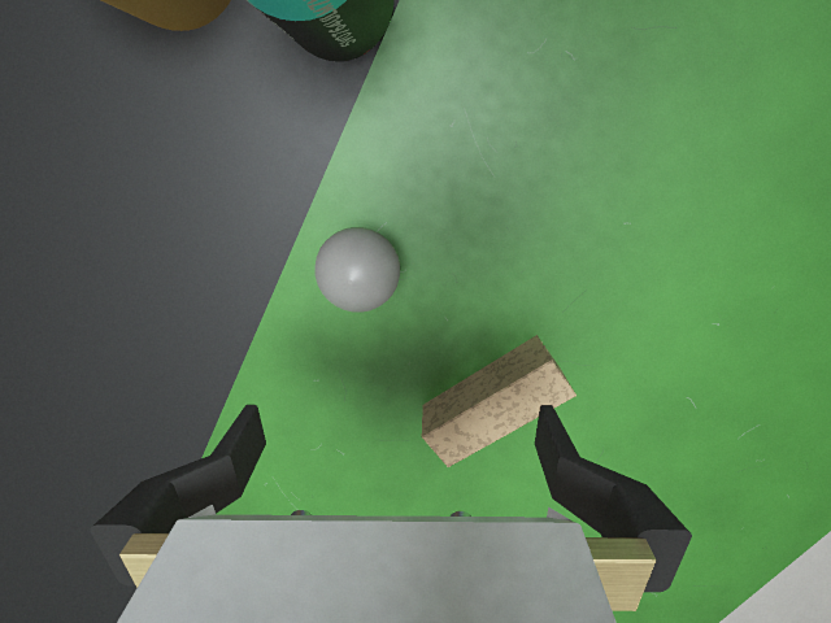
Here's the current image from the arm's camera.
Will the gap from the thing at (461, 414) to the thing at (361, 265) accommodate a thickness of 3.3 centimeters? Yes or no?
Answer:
yes
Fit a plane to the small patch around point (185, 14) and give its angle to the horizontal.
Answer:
about 90°
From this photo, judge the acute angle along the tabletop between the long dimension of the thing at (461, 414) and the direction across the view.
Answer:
about 37°
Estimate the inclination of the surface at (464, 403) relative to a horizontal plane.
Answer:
about 89°
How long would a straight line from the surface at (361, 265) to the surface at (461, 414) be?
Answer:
about 9.8 centimeters
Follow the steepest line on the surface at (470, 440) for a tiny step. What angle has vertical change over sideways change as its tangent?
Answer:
about 0°
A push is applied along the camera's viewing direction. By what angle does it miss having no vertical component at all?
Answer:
about 70°
